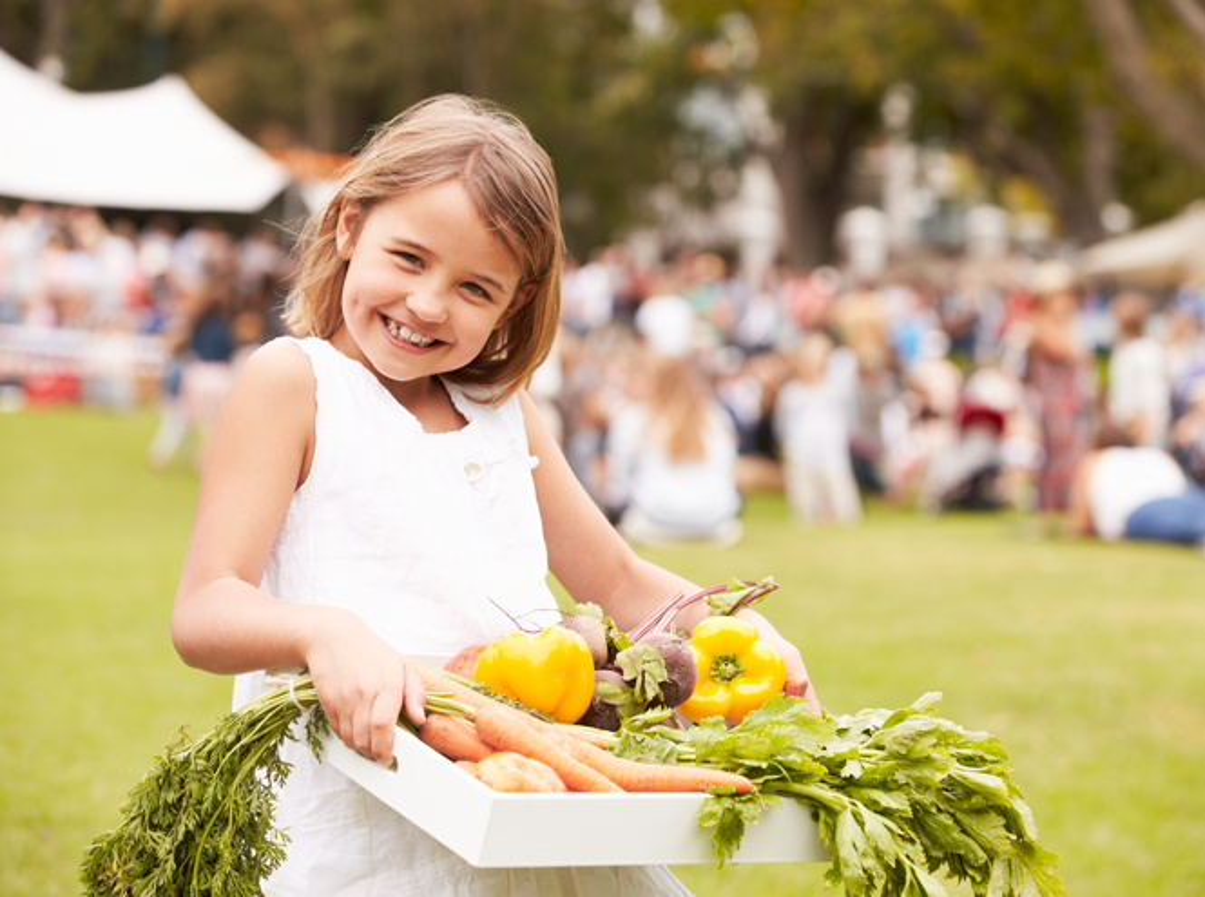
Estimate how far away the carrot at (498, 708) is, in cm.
174.7
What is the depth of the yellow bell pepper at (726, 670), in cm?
187.2
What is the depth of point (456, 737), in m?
1.712
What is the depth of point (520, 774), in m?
1.679
